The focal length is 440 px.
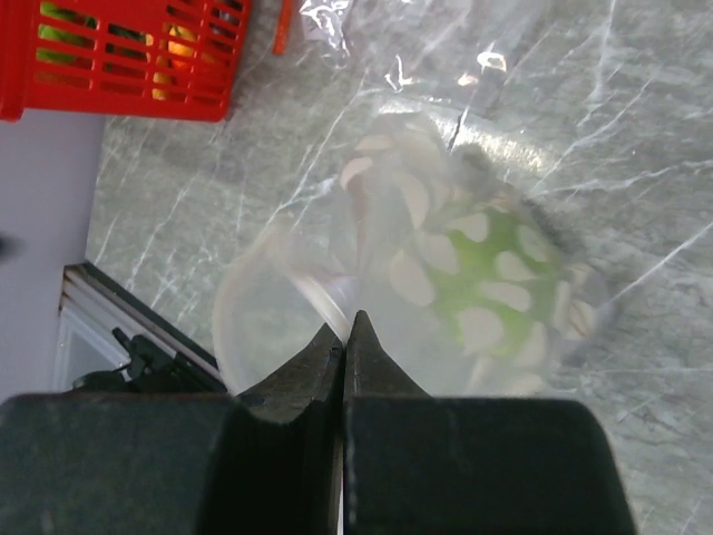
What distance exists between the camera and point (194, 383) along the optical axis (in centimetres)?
58.0

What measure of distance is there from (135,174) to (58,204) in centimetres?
15.6

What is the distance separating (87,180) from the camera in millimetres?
670

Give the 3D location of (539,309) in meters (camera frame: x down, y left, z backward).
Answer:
(0.034, -0.135, -0.337)

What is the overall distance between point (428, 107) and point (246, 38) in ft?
0.773

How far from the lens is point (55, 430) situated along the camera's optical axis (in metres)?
0.032

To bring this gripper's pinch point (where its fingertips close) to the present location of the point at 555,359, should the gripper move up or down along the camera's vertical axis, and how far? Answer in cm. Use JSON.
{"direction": "down", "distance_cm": 5.8}

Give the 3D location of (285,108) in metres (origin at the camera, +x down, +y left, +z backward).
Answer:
(-0.167, 0.085, -0.467)

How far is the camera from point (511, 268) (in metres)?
0.339

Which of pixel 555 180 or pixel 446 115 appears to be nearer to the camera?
pixel 555 180

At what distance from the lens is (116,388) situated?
1.636ft

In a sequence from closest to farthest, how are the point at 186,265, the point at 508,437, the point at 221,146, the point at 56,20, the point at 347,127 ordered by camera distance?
the point at 508,437
the point at 56,20
the point at 347,127
the point at 221,146
the point at 186,265

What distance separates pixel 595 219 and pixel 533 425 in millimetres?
350

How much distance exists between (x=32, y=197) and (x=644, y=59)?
74.6 cm

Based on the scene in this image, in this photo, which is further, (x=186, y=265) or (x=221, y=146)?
(x=186, y=265)

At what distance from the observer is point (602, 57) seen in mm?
324

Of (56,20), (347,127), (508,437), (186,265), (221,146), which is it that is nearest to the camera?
(508,437)

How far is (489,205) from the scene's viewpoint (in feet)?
1.190

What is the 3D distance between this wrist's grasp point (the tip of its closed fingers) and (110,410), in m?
0.117

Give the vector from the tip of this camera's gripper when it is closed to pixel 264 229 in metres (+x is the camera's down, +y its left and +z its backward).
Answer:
(-0.059, 0.109, -0.349)

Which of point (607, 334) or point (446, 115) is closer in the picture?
point (607, 334)

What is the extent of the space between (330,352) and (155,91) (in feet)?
1.356

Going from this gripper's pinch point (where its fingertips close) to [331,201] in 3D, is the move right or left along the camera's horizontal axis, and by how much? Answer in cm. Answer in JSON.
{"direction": "left", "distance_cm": 2.9}

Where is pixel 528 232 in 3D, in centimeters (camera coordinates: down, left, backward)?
(-2.6, -13.0, -34.8)

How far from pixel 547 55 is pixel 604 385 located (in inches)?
10.41

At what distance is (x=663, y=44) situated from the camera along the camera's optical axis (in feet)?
1.001

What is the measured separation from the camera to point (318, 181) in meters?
0.457
